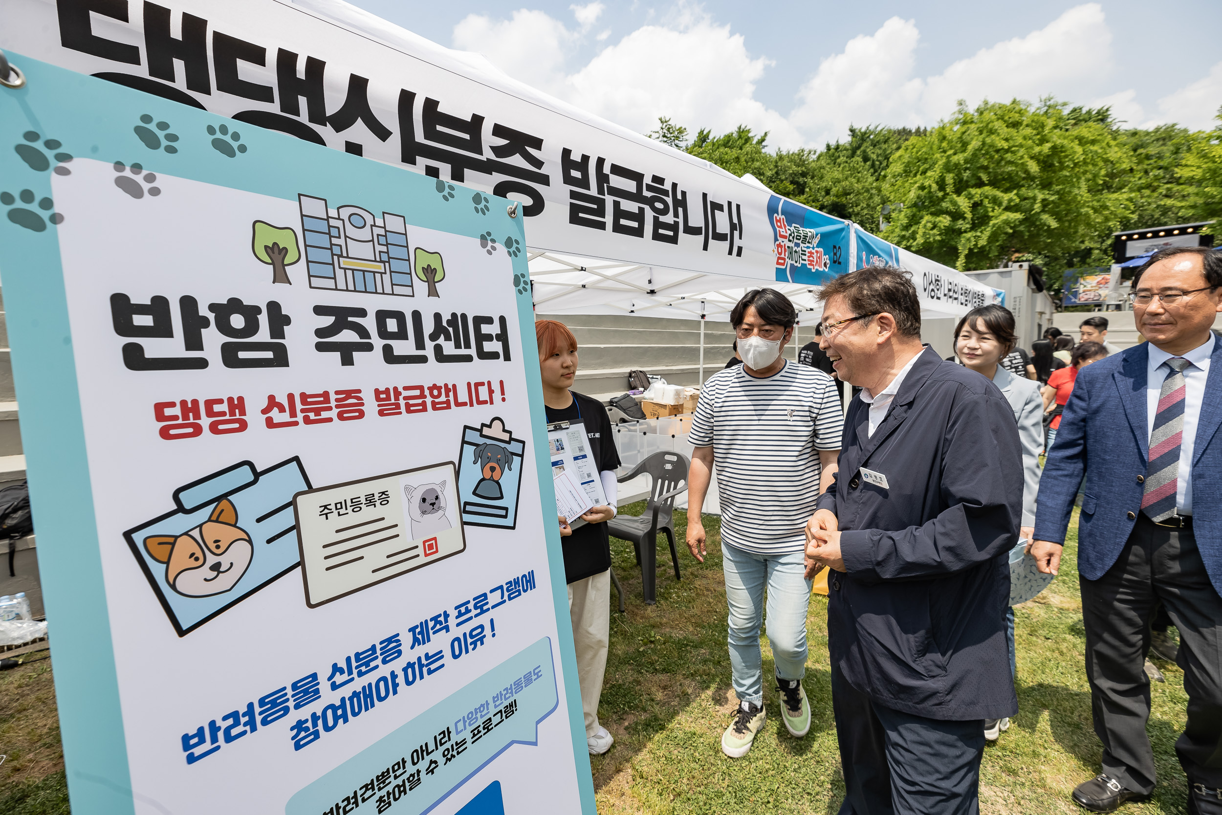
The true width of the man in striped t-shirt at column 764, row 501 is 1.5 ft.
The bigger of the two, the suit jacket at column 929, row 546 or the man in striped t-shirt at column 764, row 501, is the man in striped t-shirt.
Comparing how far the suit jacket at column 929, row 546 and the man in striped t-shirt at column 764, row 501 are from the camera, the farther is the man in striped t-shirt.
